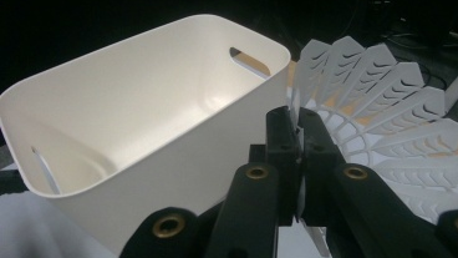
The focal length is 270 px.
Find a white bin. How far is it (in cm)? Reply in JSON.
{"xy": [132, 125], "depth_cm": 38.7}
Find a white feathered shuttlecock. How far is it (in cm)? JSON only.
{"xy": [381, 112], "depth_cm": 16.5}
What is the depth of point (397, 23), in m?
1.95
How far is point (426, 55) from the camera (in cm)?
165.9
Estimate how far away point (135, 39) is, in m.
0.34
